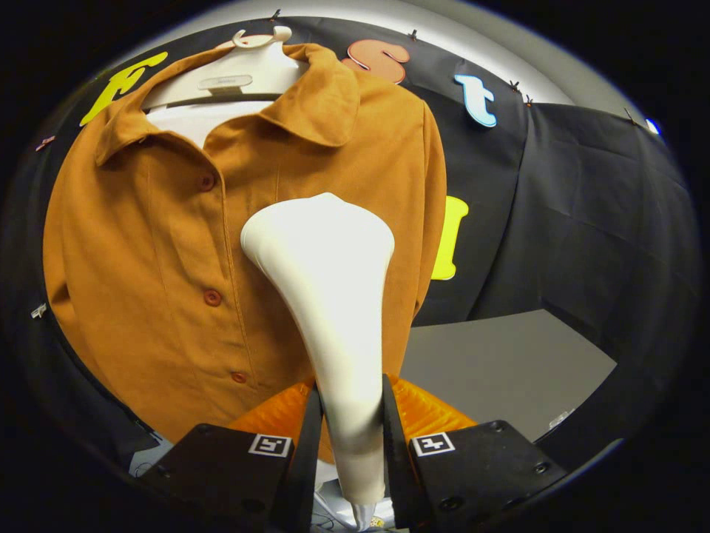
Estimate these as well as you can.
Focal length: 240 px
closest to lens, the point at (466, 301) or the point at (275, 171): the point at (275, 171)
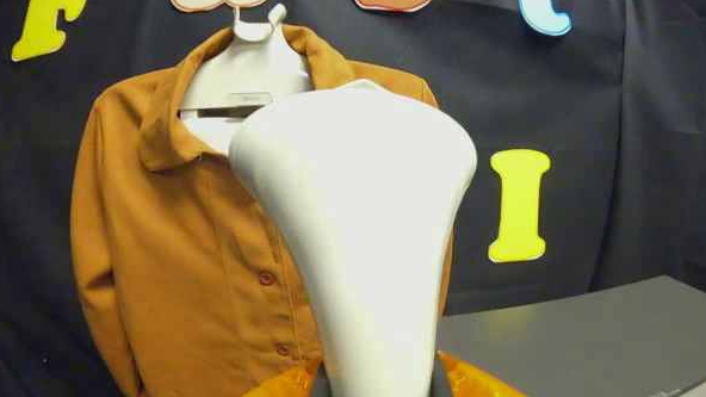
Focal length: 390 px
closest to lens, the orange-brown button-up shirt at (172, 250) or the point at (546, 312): the orange-brown button-up shirt at (172, 250)
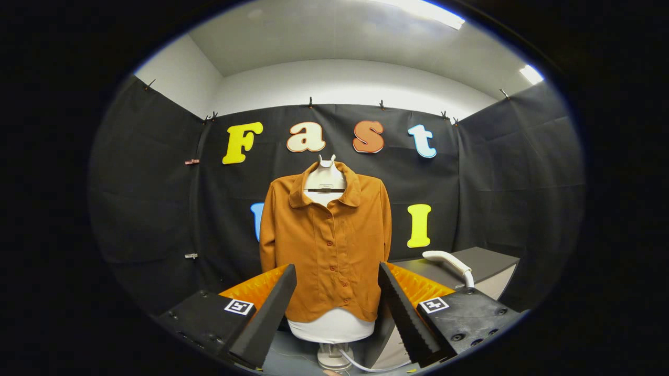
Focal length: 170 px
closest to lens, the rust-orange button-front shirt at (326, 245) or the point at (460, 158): the rust-orange button-front shirt at (326, 245)
